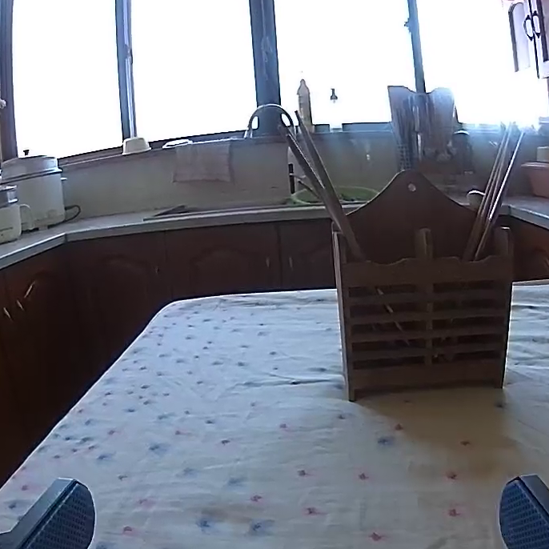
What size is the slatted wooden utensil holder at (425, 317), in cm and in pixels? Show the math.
Physical size ≈ 19.1 cm
Edge pixels: (415, 171), (434, 387)
Size in pixels = √((434 − 415)² + (387 − 171)²) = 217 px
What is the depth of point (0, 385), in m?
1.144
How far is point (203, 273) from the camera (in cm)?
150.7
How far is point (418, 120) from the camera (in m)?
1.614
